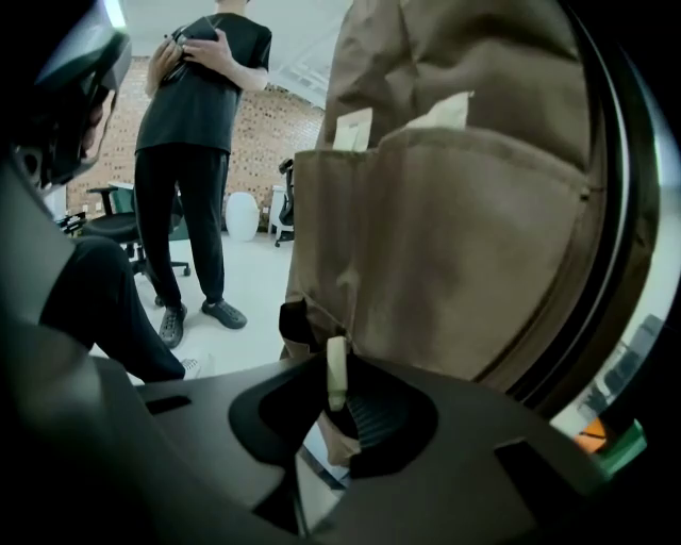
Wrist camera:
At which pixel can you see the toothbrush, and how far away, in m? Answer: I can't answer that: there isn't a toothbrush in the photo.
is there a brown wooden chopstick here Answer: no
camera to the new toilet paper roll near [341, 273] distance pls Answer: The camera can't see the new toilet paper roll from here.
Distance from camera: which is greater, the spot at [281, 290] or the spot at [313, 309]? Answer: The spot at [281, 290], by depth.
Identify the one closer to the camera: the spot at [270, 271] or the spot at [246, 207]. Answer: The spot at [270, 271], by the look of it.
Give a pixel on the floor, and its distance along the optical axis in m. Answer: [255, 281], 1.32 metres
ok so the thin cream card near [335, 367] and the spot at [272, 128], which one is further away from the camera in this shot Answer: My answer is the spot at [272, 128].
